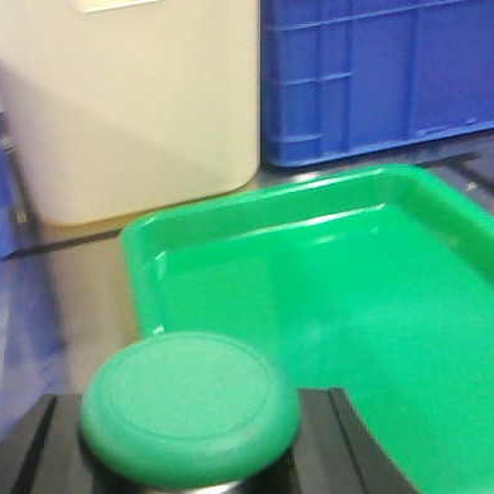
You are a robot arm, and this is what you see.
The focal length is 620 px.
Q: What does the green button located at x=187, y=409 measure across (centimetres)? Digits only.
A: 3.7
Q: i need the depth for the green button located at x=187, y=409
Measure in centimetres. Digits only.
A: 10.6
